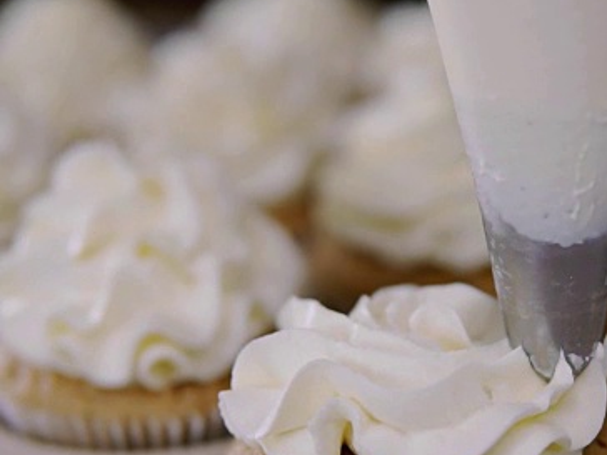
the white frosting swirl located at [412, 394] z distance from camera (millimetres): 356
